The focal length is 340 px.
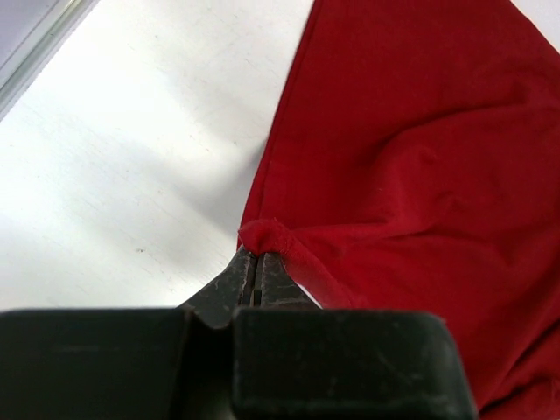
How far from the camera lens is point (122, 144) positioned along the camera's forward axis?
29.8cm

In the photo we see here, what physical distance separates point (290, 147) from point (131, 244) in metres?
0.168

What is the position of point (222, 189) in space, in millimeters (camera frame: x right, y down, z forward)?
(-46, -22, 312)

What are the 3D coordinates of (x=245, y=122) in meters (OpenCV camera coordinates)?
(-0.025, -0.082, 0.307)

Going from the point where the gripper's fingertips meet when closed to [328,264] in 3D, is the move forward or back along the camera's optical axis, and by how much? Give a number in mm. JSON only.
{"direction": "forward", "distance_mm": 158}

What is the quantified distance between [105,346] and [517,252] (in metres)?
0.394

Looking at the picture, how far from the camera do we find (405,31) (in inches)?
12.20

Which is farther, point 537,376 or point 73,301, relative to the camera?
point 537,376

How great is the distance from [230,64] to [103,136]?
0.416ft

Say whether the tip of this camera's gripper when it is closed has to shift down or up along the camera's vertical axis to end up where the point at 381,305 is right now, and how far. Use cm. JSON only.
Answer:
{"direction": "down", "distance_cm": 7.2}

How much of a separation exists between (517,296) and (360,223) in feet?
0.602

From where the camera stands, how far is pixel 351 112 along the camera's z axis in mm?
311

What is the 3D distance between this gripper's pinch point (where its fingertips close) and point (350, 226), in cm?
16.9

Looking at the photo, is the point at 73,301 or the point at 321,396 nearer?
the point at 321,396

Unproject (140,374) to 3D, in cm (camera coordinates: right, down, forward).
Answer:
(-1.2, 1.5, 3.1)

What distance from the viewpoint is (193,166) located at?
12.07 inches

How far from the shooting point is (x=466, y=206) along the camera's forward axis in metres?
0.325

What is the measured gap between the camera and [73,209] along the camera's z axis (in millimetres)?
299

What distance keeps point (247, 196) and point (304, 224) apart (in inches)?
2.28

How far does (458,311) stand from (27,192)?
41.5cm

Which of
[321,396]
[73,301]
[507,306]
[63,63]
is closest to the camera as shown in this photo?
[321,396]

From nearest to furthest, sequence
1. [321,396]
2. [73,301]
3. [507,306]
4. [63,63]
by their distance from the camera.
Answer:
1. [321,396]
2. [63,63]
3. [73,301]
4. [507,306]

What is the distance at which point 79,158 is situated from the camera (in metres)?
0.295

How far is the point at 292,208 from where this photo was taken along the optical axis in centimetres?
31.2

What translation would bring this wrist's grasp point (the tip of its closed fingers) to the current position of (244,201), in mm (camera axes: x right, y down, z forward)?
(-21, -27, 167)

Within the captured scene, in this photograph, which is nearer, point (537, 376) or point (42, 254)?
point (42, 254)

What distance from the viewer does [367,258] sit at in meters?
0.317
